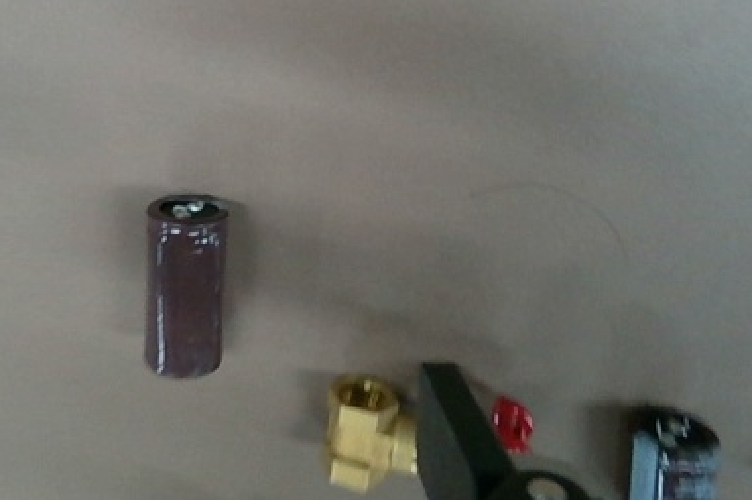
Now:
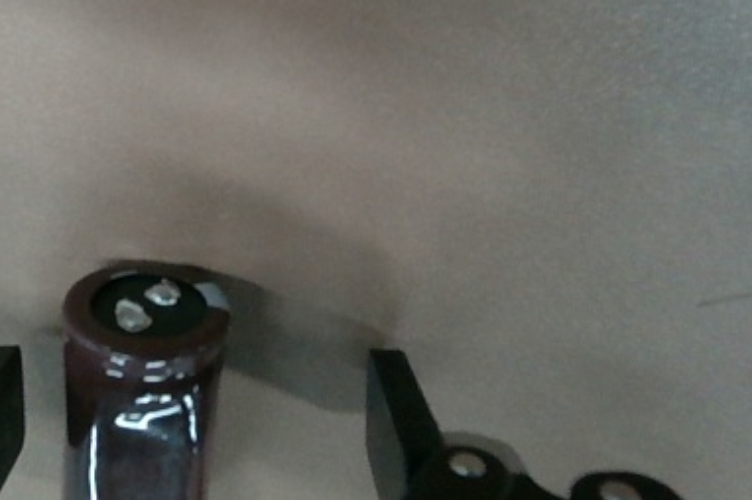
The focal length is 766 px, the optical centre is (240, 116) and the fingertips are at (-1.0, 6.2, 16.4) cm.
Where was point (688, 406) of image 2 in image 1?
[472, 258]
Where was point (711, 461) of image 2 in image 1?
[488, 290]
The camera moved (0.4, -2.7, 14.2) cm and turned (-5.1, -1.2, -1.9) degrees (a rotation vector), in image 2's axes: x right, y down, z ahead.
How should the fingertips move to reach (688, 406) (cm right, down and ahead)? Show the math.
Match in image 1: (472, 258)
Lens distortion: small
With the camera's turn undone = (472, 258) rotated by (5.1, 1.2, 1.9) degrees = (483, 197)
Disparity in y = 197 - 406 = -209 px
Pixels from centre = 197 - 116 = 81 px
Depth = (focal length * move down - pixels from centre * move ahead) / disparity = (766 * (-2.7) - 81 * 14.2) / (-209) = (-2068.2 - 1150.2) / (-209) = -3218.4 / (-209) = 15.4 cm
Right of the camera = (x - centre x) * depth / focal length = (688 - 240) * 15.4 / 766 = 9.0 cm
Down from the camera = (y - centre y) * depth / focal length = (406 - 116) * 15.4 / 766 = 5.8 cm
From the fingertips = (right, down, depth) - fingertips = (9.0, 5.8, 15.4) - (-1.0, 6.2, 16.4) = (10.0, -0.4, -1.0) cm
Between the fingers? no
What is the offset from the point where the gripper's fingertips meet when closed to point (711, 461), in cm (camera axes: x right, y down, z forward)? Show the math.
Match in image 1: (488, 290)
Lens distortion: small
With the camera's turn undone = (488, 290) rotated by (5.1, 1.2, 1.9) degrees = (497, 229)
Disparity in y = 229 - 461 = -232 px
Pixels from centre = 229 - 116 = 113 px
Depth = (focal length * move down - pixels from centre * move ahead) / disparity = (766 * (-2.7) - 113 * 14.2) / (-232) = (-2068.2 - 1604.6) / (-232) = -3672.8 / (-232) = 15.8 cm
Right of the camera = (x - centre x) * depth / focal length = (711 - 240) * 15.8 / 766 = 9.7 cm
Down from the camera = (y - centre y) * depth / focal length = (461 - 116) * 15.8 / 766 = 7.1 cm
From the fingertips = (right, down, depth) - fingertips = (9.7, 7.1, 15.8) - (-1.0, 6.2, 16.4) = (10.7, 0.9, -0.6) cm
Between the fingers? no
